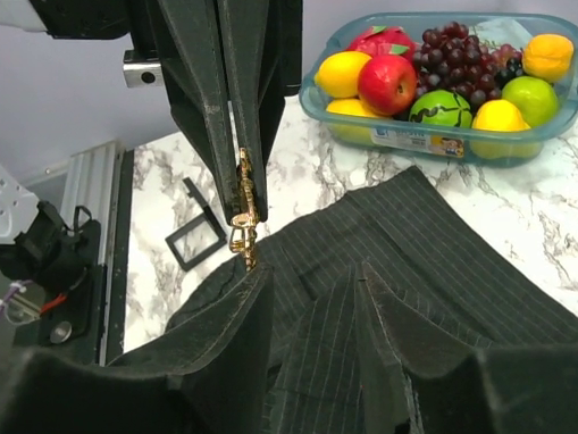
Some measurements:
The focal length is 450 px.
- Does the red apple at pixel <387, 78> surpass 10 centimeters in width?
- No.
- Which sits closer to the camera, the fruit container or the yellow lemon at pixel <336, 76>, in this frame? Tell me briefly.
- The nearer one is the fruit container.
